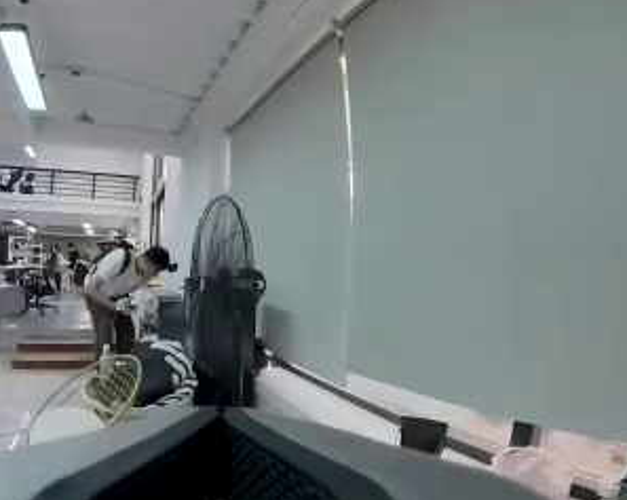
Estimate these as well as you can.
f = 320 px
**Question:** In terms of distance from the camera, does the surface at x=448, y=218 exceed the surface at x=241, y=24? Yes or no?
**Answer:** No.

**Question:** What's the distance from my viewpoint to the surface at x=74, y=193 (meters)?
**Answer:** 3.47 meters.

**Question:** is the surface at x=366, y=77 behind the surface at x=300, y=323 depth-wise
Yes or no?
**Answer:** No.

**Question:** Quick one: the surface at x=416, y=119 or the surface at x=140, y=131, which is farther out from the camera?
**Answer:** The surface at x=140, y=131.

